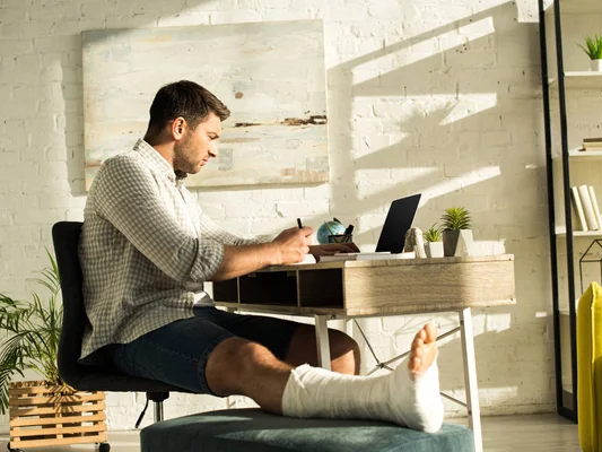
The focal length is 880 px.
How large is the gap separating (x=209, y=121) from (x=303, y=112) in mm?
1773

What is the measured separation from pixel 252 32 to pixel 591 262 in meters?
2.08

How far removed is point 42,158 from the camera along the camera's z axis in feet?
14.7

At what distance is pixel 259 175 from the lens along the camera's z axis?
4417 millimetres

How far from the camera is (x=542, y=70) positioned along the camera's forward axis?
445cm

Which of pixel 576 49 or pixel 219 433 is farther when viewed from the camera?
pixel 576 49

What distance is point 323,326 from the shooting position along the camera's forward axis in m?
2.36

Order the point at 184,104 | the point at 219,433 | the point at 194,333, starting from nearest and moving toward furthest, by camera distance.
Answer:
the point at 219,433 < the point at 194,333 < the point at 184,104

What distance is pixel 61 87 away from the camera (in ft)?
14.8

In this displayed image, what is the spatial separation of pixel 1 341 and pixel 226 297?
160 centimetres

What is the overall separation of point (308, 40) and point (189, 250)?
2.44m

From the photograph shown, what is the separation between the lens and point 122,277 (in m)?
2.37

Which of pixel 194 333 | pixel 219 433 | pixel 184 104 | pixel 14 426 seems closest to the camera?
pixel 219 433

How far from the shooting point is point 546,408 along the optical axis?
4415mm

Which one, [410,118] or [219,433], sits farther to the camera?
[410,118]

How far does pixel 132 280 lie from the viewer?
2.37 m

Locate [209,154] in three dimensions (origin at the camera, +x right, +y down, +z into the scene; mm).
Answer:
(-287, -225, 2760)

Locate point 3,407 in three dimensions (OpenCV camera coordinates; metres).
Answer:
(-1.35, 0.83, 4.02)

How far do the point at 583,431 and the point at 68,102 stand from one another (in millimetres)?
2922

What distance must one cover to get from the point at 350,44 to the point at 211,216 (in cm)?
113

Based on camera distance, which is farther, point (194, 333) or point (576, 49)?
point (576, 49)

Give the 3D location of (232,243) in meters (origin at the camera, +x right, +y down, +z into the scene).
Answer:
(-0.24, 0.06, 3.03)

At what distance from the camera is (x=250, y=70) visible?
444 cm
